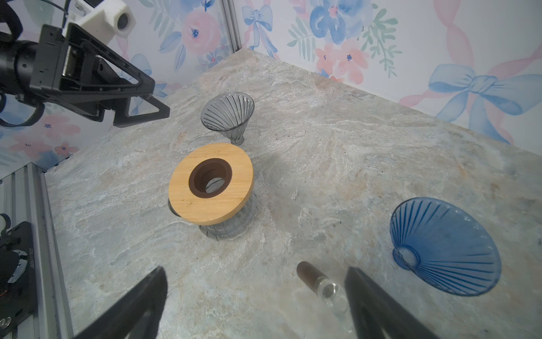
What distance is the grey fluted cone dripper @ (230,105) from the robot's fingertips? about 369 mm
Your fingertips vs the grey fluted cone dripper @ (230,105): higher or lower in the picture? lower
